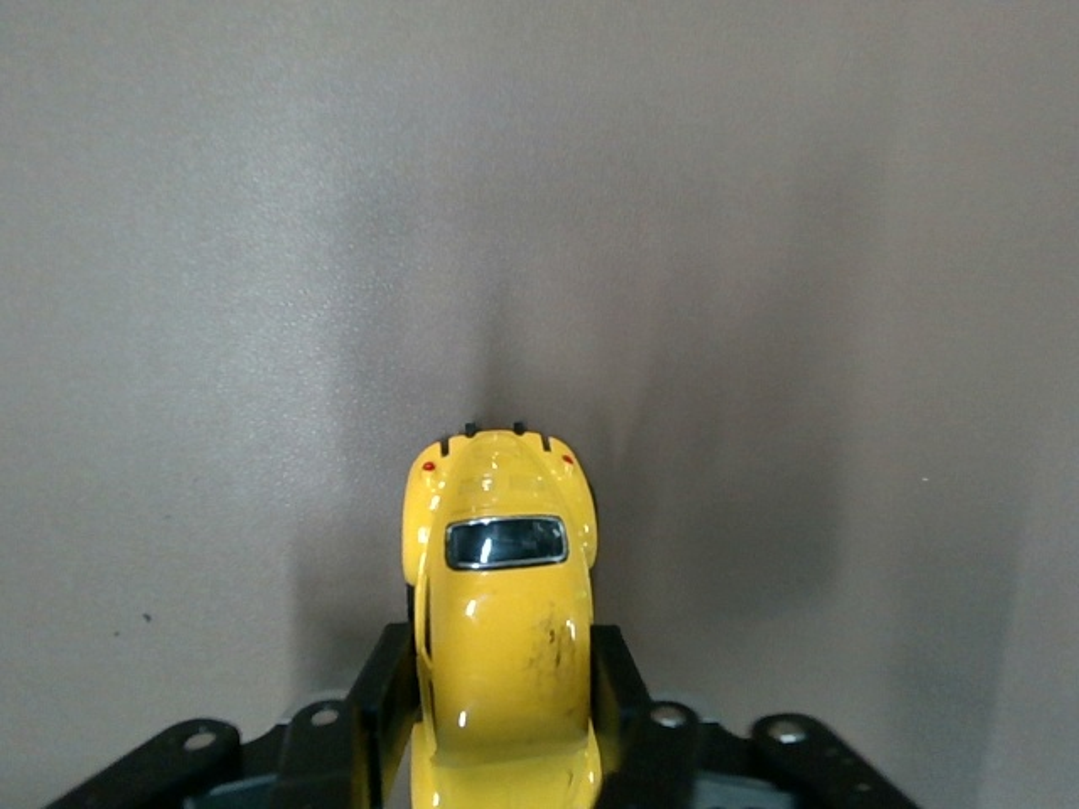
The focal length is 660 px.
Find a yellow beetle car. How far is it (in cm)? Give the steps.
Position in the image: (499, 538)
Endpoints: (413, 618), (591, 616)
Size in the image = √((591 - 413)² + (618 - 616)²) = 178 px
True size ≈ 3.9 cm
Distance = focal length · true size / size in the image = 660 · 3.9 / 178 = 14.5 cm
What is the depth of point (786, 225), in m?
0.17
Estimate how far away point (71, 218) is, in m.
0.15
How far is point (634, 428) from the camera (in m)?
0.17
